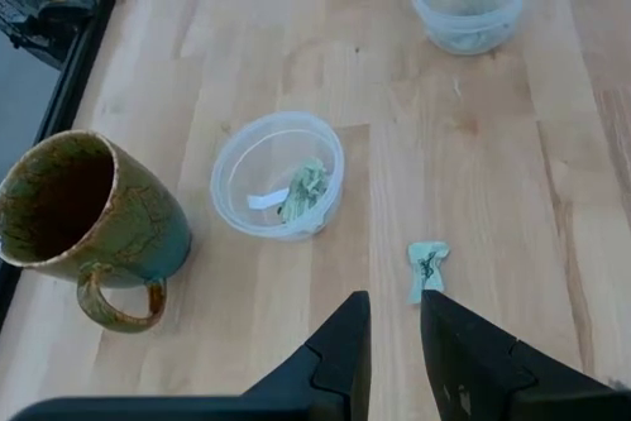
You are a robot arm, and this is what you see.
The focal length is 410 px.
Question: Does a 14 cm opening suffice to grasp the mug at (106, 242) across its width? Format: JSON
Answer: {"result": true}

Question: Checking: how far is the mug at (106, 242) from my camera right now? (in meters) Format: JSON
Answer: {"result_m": 0.262}

